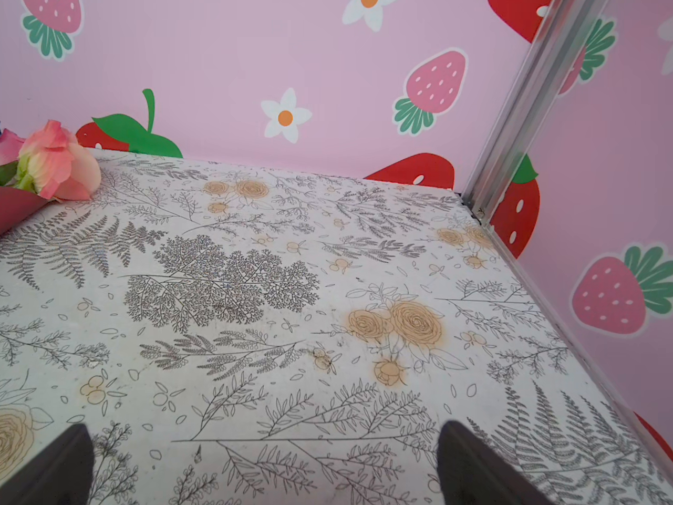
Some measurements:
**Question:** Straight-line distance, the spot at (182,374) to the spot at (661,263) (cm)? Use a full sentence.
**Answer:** From the spot at (182,374) to the spot at (661,263) it is 36.9 cm.

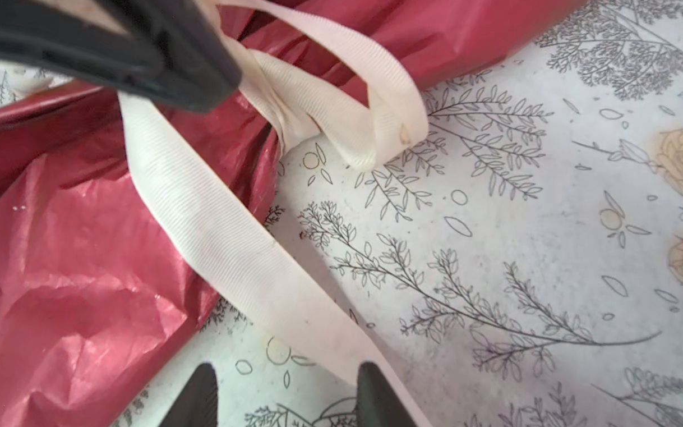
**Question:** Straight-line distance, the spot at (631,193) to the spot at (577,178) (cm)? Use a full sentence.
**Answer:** From the spot at (631,193) to the spot at (577,178) it is 2.0 cm.

